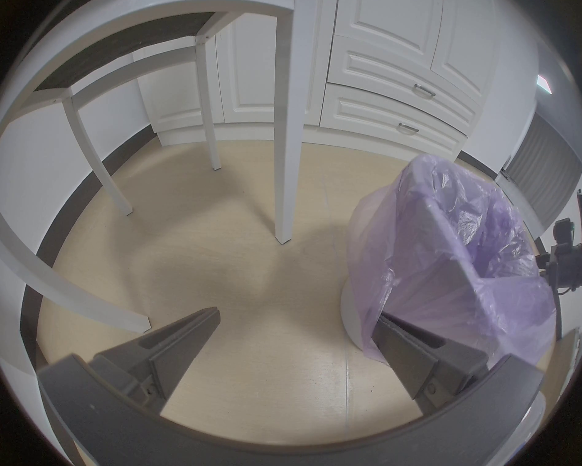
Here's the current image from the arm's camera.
Along the camera's viewing axis, the surface at (321, 104) is 51 centimetres out.
Along the camera's viewing axis, the surface at (213, 106) is 50 centimetres out.
Along the camera's viewing axis, the surface at (240, 298) is 26 centimetres out.
Along the camera's viewing axis, the surface at (180, 162) is 52 centimetres out.
Along the camera's viewing axis, the surface at (195, 247) is 31 centimetres out.
